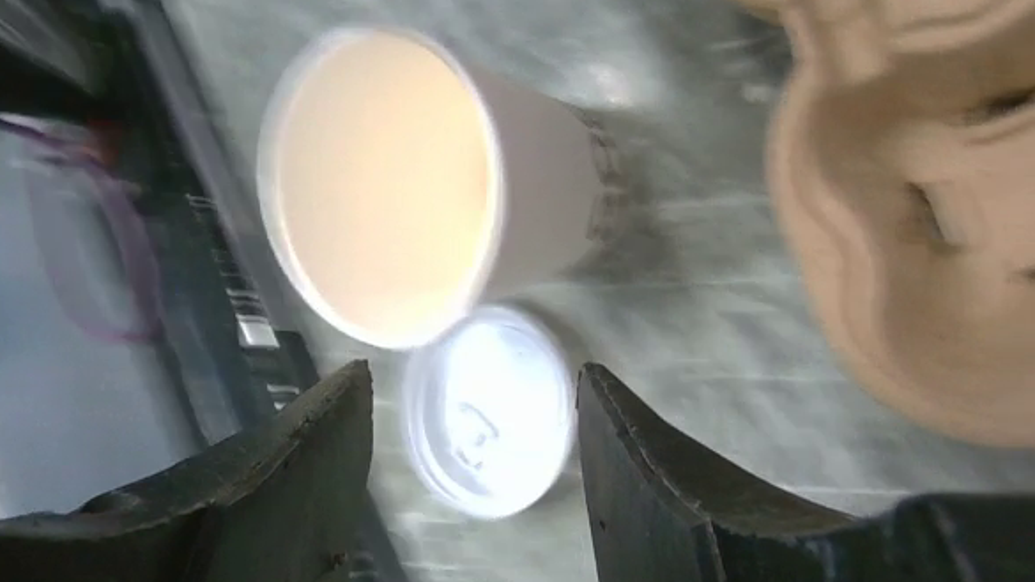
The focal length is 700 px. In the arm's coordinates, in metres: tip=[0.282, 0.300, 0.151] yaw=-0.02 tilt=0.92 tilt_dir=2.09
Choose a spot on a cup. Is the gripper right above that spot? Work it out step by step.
Cup: at (409, 184)
Going straight down, the gripper lands at: (690, 304)
Offset right in the image ≈ -0.064 m
Offset up in the image ≈ 0.044 m
Image right, in the arm's axes = (cos(yaw), sin(yaw)) = (cos(-0.02), sin(-0.02)) = (1.000, -0.020)
Image up, in the arm's axes = (-sin(yaw), cos(yaw)) = (0.020, 1.000)
Move = offset right × image right + offset up × image up = -0.064 × (1.000, -0.020) + 0.044 × (0.020, 1.000) = (-0.063, 0.045) m
Target = tip + move = (0.282, 0.300) + (-0.063, 0.045) = (0.219, 0.345) m
Distance to move = √((-0.063)² + 0.045²) = 0.077 m
Lined up (within 0.02 m)? 0.077 ≥ 0.02, so no
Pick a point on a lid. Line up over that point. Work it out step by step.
Lid: at (489, 391)
Going straight down, the gripper lands at: (690, 304)
Offset right in the image ≈ -0.093 m
Offset up in the image ≈ -0.048 m
Image right, in the arm's axes = (cos(yaw), sin(yaw)) = (cos(-0.02), sin(-0.02)) = (1.000, -0.020)
Image up, in the arm's axes = (-sin(yaw), cos(yaw)) = (0.020, 1.000)
Move = offset right × image right + offset up × image up = -0.093 × (1.000, -0.020) + (-0.048) × (0.020, 1.000) = (-0.094, -0.046) m
Target = tip + move = (0.282, 0.300) + (-0.094, -0.046) = (0.188, 0.254) m
Distance to move = √((-0.094)² + (-0.046)²) = 0.105 m
Already lined up (within 0.02 m)? 0.105 ≥ 0.02, so no
